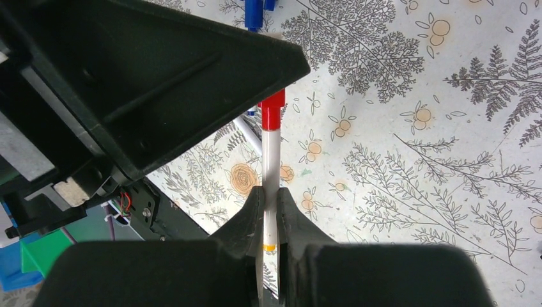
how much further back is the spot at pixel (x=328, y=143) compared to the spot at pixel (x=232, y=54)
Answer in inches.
5.7 inches.
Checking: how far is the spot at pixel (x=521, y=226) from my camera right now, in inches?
7.7 inches.
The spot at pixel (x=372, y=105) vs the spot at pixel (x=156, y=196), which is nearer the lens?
The spot at pixel (x=372, y=105).
